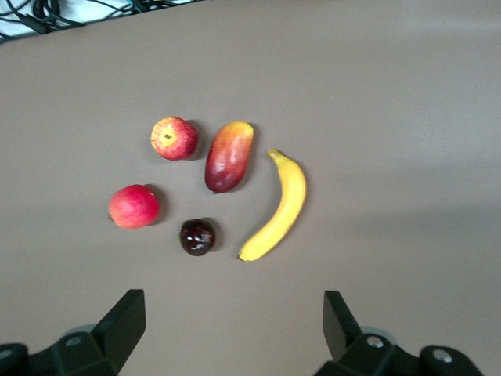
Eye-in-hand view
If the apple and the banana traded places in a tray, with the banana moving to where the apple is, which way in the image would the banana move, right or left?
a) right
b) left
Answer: b
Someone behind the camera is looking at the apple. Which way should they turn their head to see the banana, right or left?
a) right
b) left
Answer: a
